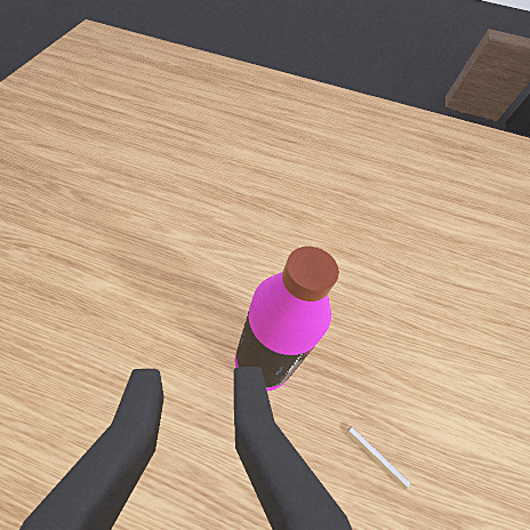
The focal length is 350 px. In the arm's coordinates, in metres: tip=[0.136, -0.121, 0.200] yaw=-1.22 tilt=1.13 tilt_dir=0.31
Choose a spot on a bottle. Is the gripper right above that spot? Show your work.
Bottle: at (288, 315)
Where the gripper would land if lowered straight down: (195, 448)
Offset right in the picture ≈ 0.055 m
Offset up in the picture ≈ 0.058 m
Picture right, in the arm's axes = (cos(yaw), sin(yaw)) = (cos(-1.22), sin(-1.22)) = (0.344, -0.939)
Picture up, in the arm's axes = (-sin(yaw), cos(yaw)) = (0.939, 0.344)
Move = offset right * picture right + offset up * picture up = 0.055 * (0.344, -0.939) + 0.058 * (0.939, 0.344) = (0.073, -0.032) m
Target = tip + move = (0.136, -0.121) + (0.073, -0.032) = (0.209, -0.153) m
Distance to move = sqrt(0.073^2 + (-0.032)^2) = 0.080 m
Lined up (within 0.02 m)? 0.080 >= 0.02, so no
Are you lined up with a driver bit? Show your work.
Driver bit: at (378, 457)
Where the gripper would land if lowered straight down: (195, 448)
Offset right in the picture ≈ 0.155 m
Offset up in the picture ≈ -0.009 m
Picture right, in the arm's axes = (cos(yaw), sin(yaw)) = (cos(-1.22), sin(-1.22)) = (0.344, -0.939)
Picture up, in the arm's axes = (-sin(yaw), cos(yaw)) = (0.939, 0.344)
Move = offset right * picture right + offset up * picture up = 0.155 * (0.344, -0.939) + (-0.009) * (0.939, 0.344) = (0.045, -0.149) m
Target = tip + move = (0.136, -0.121) + (0.045, -0.149) = (0.181, -0.270) m
Distance to move = sqrt(0.045^2 + (-0.149)^2) = 0.156 m
Lined up (within 0.02 m)? 0.156 >= 0.02, so no
